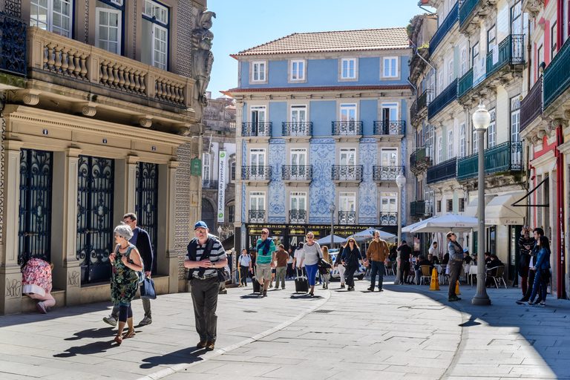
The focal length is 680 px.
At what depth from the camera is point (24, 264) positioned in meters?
11.9

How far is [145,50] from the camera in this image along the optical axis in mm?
15508

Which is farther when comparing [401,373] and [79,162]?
[79,162]

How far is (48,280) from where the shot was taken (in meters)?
11.9

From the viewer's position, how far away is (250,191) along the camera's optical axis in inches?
1815

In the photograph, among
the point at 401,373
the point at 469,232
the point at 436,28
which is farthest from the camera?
the point at 436,28

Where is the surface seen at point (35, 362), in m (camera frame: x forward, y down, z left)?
(7.32, 1.87, 2.70)

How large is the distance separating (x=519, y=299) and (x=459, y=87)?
1511 centimetres

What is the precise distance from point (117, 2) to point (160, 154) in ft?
11.3

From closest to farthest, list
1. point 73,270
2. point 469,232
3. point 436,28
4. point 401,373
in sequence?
1. point 401,373
2. point 73,270
3. point 469,232
4. point 436,28

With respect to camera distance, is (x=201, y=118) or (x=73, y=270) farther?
(x=201, y=118)

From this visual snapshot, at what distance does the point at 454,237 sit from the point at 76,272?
836cm

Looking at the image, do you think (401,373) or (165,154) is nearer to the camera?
(401,373)

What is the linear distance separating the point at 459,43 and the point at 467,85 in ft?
11.5

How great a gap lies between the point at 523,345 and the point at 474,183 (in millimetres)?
18608

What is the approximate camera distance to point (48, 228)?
41.4 feet

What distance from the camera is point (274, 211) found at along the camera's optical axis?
149ft

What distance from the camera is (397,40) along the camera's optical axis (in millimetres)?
46719

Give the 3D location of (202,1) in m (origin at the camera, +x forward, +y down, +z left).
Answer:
(17.33, -4.84, 2.12)

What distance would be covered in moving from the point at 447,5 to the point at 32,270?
2832 cm

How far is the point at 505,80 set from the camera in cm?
2314

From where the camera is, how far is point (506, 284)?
23078 millimetres

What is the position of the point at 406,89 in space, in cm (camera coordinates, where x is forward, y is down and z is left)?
(4491, -668, -806)
